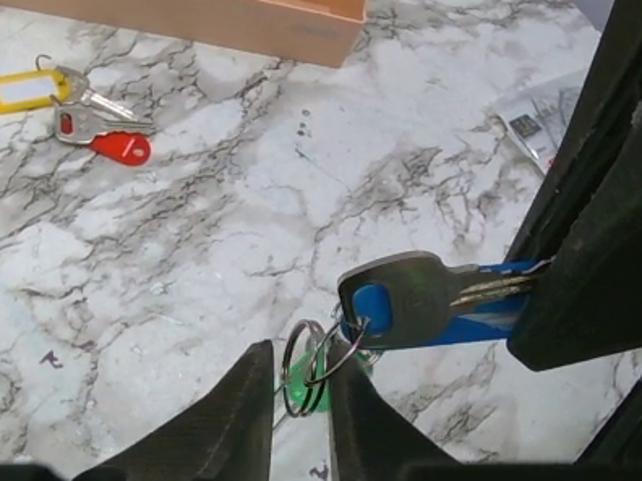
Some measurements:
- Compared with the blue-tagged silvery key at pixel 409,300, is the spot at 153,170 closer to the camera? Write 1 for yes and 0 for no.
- 0
